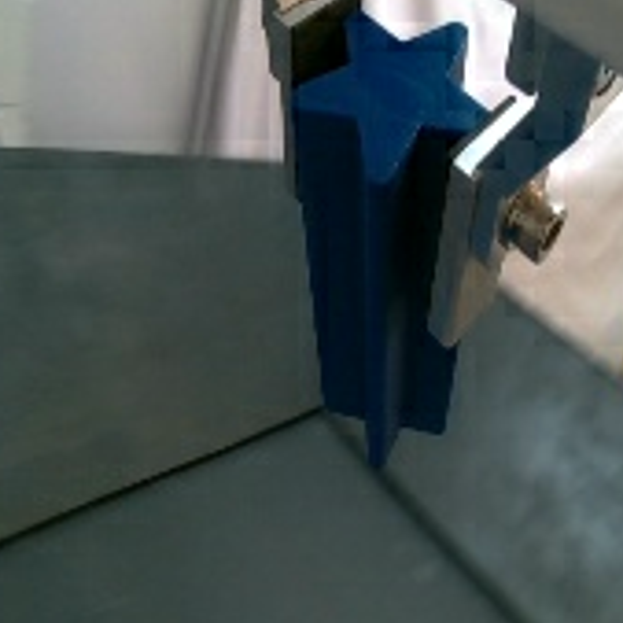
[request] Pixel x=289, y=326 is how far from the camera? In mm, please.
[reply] 606 millimeters
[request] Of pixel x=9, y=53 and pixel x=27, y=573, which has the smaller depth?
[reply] pixel x=27, y=573
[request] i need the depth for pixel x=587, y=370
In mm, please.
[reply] 559 millimeters
